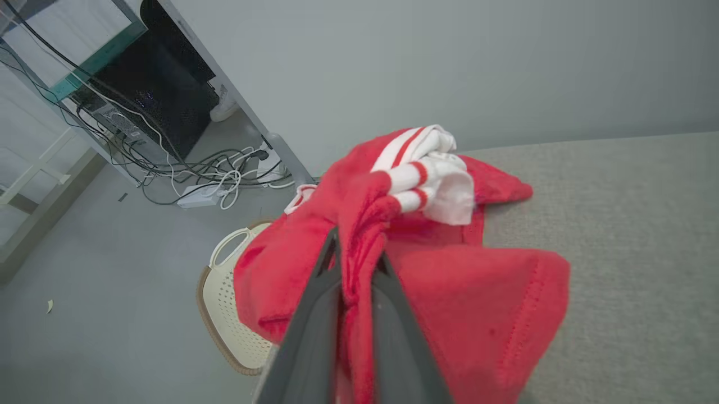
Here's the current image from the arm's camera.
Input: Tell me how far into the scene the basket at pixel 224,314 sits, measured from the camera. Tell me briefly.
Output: From where the picture was taken, the basket at pixel 224,314 is about 0.612 meters away.
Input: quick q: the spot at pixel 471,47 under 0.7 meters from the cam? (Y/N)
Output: Y
